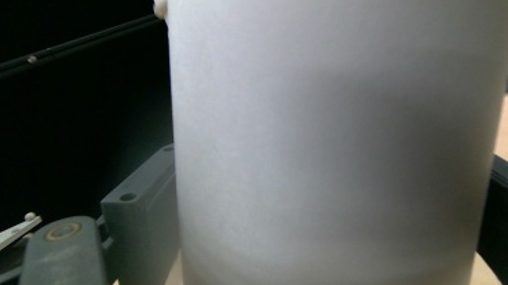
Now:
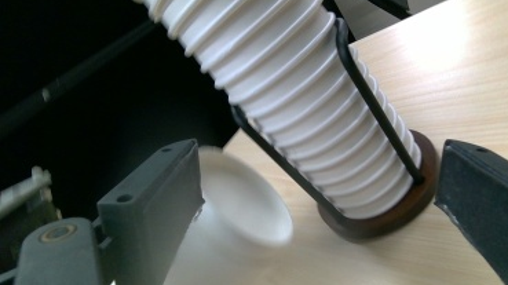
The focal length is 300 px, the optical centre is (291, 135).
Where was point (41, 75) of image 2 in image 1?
[34, 37]
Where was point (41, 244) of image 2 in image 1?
on the gripper
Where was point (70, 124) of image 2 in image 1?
[50, 94]
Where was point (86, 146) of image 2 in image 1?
[59, 120]
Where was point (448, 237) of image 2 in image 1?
out of view
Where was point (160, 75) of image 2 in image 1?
[156, 67]
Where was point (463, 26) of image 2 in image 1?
hidden
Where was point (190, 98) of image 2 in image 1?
hidden
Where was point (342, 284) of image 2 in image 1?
out of view
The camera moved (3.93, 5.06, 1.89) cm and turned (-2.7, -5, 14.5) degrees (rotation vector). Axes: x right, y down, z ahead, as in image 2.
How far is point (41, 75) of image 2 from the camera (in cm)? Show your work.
In image 1: (34, 37)
Lens distortion: small
With the camera's turn undone = (34, 37) rotated by (2.7, 5, -14.5) degrees = (57, 90)
Parallax in x = 57 - 41 = 16 px
Pixels from centre = 57 - 291 = -234 px
Depth = (focal length * move right - pixels from centre * move ahead) / parallax = (300 * 3.93 - (-234) * 1.89) / 16 = (1179 - (-442.26)) / 16 = 1621.26 / 16 = 101.3 cm
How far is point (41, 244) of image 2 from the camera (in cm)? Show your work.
In image 1: it moves with the camera, so can't triangulate
Estimated depth ~ 5.9 cm
